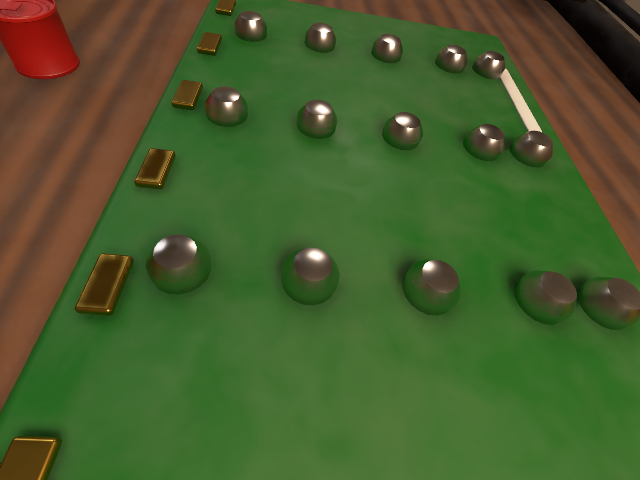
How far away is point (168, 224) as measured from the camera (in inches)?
8.59

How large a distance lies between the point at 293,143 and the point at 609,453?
0.890ft

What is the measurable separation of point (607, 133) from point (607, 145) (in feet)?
0.09

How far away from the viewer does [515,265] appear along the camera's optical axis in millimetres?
239

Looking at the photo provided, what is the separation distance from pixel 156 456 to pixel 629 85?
0.65 meters

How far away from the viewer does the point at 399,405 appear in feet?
0.57

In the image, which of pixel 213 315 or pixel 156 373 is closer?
pixel 156 373

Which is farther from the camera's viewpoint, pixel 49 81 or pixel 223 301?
pixel 49 81

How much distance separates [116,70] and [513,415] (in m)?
0.42

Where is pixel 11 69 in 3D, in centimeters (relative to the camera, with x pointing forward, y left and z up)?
(31.2, 27.7, 15.3)

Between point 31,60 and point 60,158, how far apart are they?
112mm

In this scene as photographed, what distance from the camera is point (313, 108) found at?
279 mm

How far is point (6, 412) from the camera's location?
151 millimetres

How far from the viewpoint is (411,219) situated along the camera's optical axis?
25.0cm

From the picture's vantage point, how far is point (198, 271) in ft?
0.62

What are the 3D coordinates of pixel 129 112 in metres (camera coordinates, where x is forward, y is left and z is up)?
(0.301, 0.165, 0.110)

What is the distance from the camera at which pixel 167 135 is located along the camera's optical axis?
0.27m

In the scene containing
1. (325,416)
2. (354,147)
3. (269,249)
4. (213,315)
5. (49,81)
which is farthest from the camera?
(49,81)

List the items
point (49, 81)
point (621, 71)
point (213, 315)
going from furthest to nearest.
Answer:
point (621, 71)
point (49, 81)
point (213, 315)

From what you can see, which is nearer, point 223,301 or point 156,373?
point 156,373

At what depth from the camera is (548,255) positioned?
0.816ft

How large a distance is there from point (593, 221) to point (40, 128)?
44.5cm

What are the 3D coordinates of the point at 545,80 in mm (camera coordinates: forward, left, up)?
(451, -293, 207)
